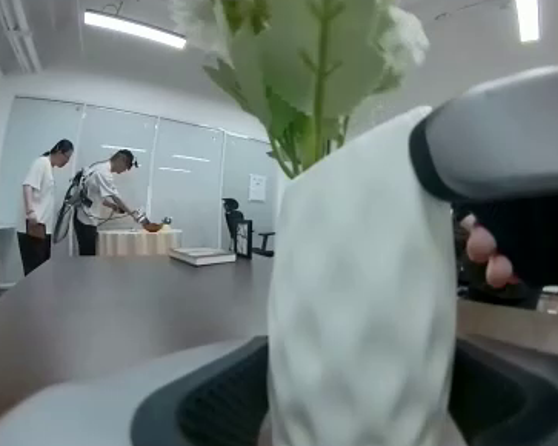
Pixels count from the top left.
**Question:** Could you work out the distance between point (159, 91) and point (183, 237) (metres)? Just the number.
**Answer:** 2.2

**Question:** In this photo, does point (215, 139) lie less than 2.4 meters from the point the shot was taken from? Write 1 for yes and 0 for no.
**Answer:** 0

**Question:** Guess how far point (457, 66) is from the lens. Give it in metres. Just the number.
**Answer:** 2.5

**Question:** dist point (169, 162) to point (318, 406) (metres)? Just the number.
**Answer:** 3.9

